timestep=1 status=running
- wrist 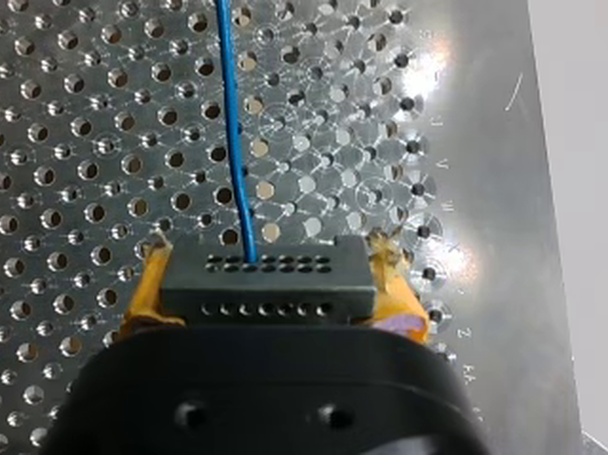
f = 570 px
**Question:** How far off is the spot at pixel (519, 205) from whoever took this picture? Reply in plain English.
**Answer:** The spot at pixel (519, 205) lies at roughly 27.9 centimeters from the camera.

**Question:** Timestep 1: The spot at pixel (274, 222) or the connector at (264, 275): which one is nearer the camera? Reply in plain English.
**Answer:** Of the connector at (264, 275) and the spot at pixel (274, 222), the one nearer the lens is the connector at (264, 275).

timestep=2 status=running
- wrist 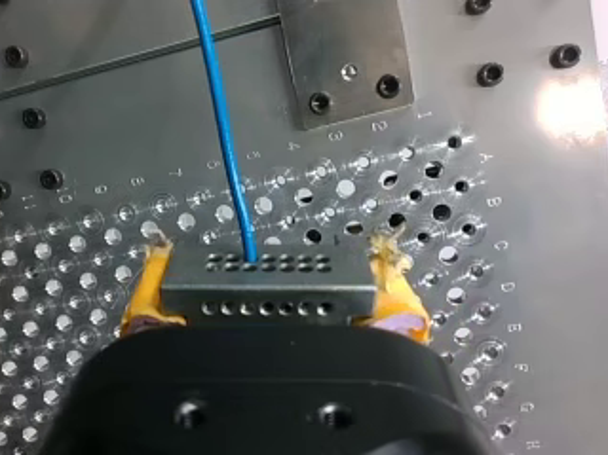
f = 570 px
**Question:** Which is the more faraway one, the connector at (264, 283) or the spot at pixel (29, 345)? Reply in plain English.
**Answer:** In terms of distance to the camera, between the connector at (264, 283) and the spot at pixel (29, 345) the larger belongs to the spot at pixel (29, 345).

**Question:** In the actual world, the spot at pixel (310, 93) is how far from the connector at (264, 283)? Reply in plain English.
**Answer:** Measured point to point, the spot at pixel (310, 93) and the connector at (264, 283) are 16.8 centimeters apart.

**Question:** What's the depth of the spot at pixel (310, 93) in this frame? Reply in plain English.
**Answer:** The estimated depth of the spot at pixel (310, 93) from the camera is 26.2 centimeters.

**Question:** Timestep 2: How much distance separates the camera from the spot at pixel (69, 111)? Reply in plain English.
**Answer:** The distance between the lens and the spot at pixel (69, 111) is 27.8 centimeters.

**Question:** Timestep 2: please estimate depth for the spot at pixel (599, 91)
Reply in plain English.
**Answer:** The camera depth at the spot at pixel (599, 91) is 25.4 centimeters.

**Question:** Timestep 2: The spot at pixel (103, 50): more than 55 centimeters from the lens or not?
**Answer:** no

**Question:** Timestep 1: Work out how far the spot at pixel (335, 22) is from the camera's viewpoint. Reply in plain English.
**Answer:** The spot at pixel (335, 22) lies at roughly 27.0 centimeters from the camera.

